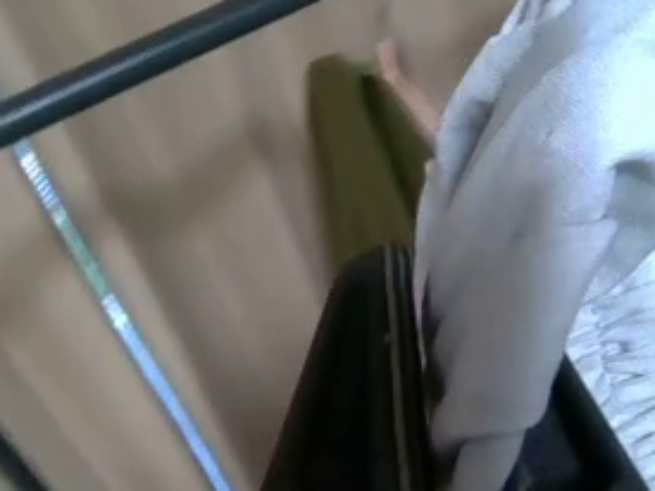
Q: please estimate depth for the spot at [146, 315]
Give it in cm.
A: 73.0 centimeters.
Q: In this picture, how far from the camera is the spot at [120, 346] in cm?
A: Maybe 73.1 centimeters.
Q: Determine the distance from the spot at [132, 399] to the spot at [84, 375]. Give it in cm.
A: Just about 5.9 centimeters.
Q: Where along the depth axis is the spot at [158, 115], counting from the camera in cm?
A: The depth is 65.0 centimeters.
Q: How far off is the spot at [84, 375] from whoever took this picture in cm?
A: I'd say 72.3 centimeters.
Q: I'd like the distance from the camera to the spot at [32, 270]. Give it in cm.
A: It's roughly 65.7 centimeters from the lens.
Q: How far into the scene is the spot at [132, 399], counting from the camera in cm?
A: 76.1 centimeters.
